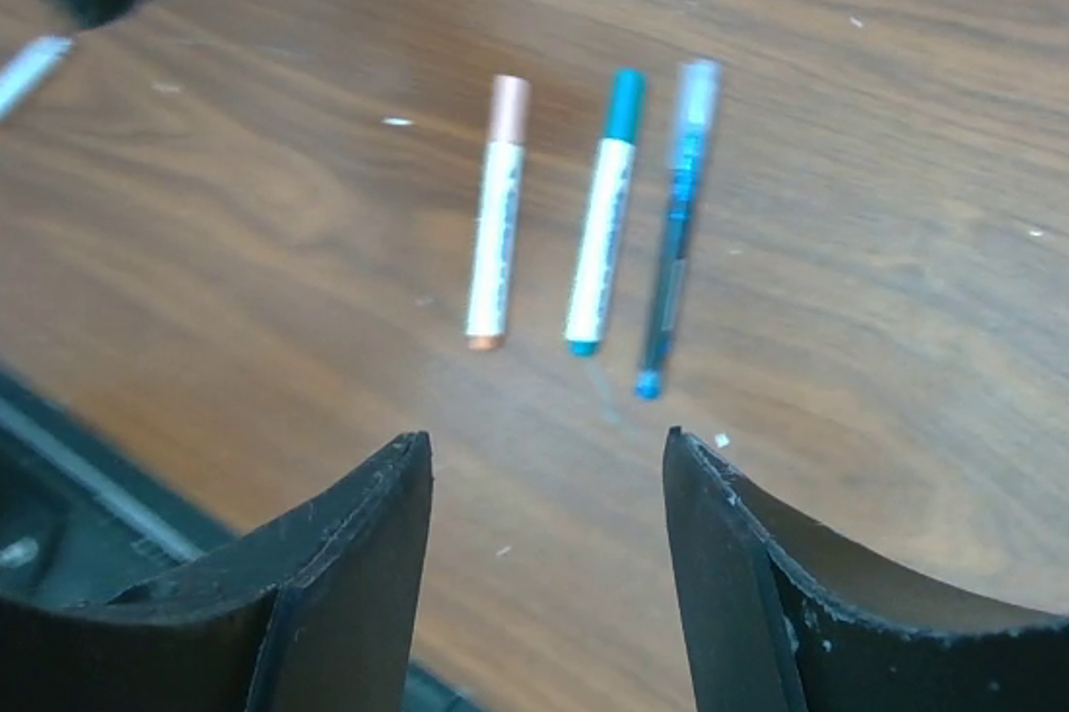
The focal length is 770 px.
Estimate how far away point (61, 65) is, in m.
0.446
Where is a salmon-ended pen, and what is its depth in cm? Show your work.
Location: (494, 211)
Endpoints: (483, 350), (511, 77)
Apparent size = sqrt((511 - 483)**2 + (350 - 77)**2) = 274 px
Actual size ~ 12.2 cm
Depth = focal length * actual size / apparent size = 770 * 12.2 / 274 = 34.3 cm
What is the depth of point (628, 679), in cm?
32.7
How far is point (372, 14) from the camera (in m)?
0.374
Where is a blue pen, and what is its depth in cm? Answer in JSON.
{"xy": [673, 228], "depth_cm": 31.7}
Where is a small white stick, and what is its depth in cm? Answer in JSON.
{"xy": [12, 78], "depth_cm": 45.3}
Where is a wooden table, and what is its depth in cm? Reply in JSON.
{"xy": [926, 166], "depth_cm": 29.0}
